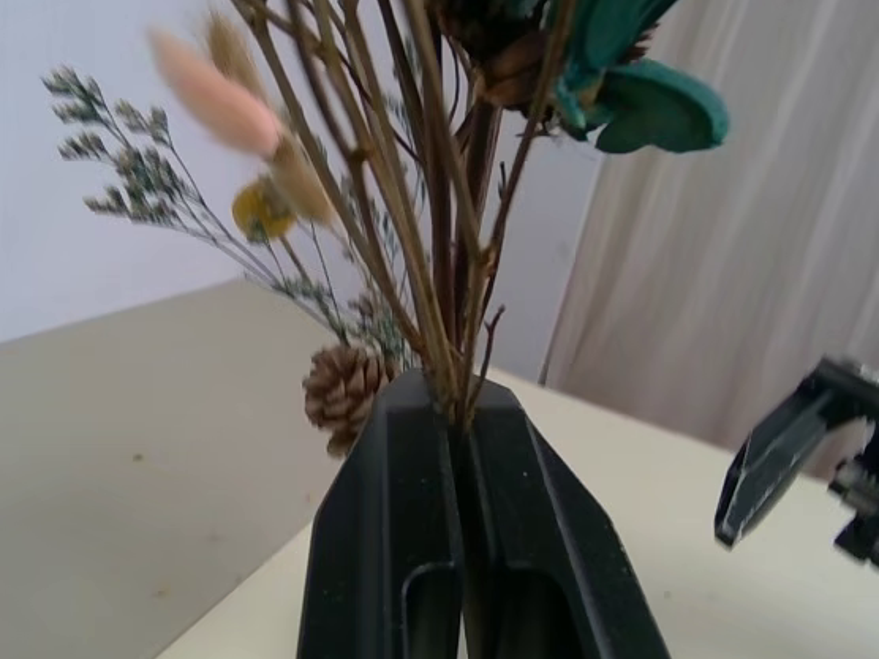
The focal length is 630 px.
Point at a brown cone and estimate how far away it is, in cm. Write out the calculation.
Pixel: (347, 376)
Opposite edges: (316, 426), (365, 349)
Size in pixels = sqrt((365 - 316)^2 + (426 - 349)^2) = 91 px
Actual size ≈ 3.0 cm
Distance = focal length * actual size / size in pixels = 630 * 3.0 / 91 = 20.8 cm
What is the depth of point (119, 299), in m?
0.68
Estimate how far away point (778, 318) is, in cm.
126.5
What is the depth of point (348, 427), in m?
0.20
